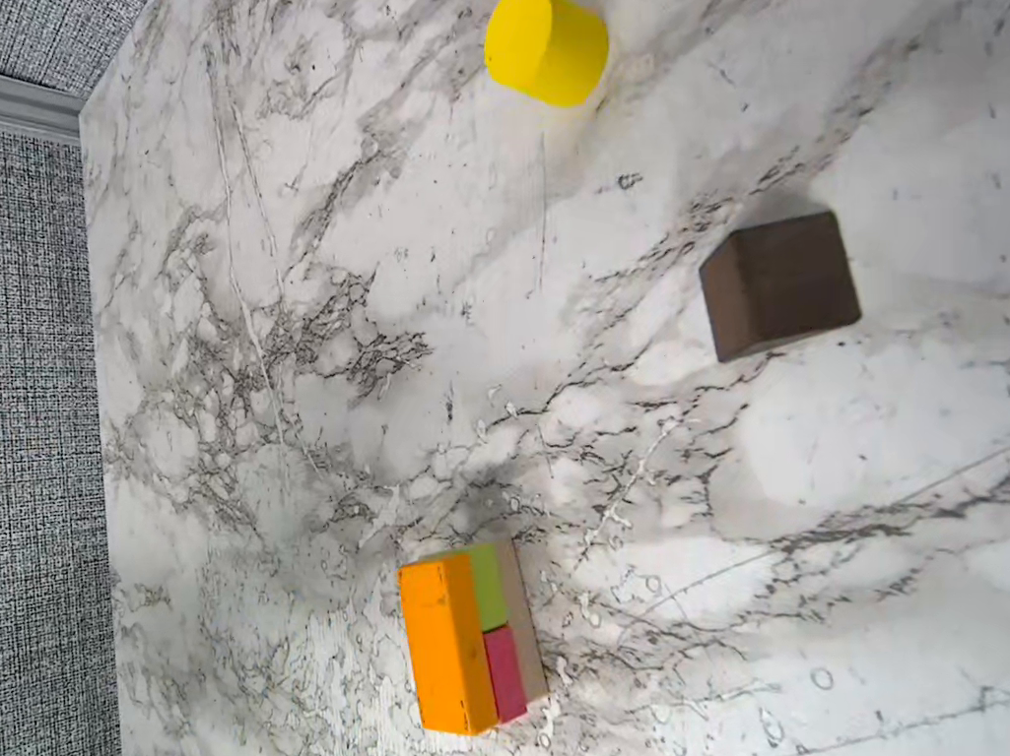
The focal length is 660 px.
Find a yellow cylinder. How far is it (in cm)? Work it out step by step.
Pixel: (545, 44)
Edges: (490, 19), (601, 74)
Size in the image = sqrt((601 - 490)^2 + (74 - 19)^2) = 124 px
Actual size: about 4.1 cm
Distance from the camera = focal length * actual size / size in the image = 660 * 4.1 / 124 = 21.8 cm
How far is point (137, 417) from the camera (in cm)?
61.4
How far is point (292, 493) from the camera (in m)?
0.40
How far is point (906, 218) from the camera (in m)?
0.17
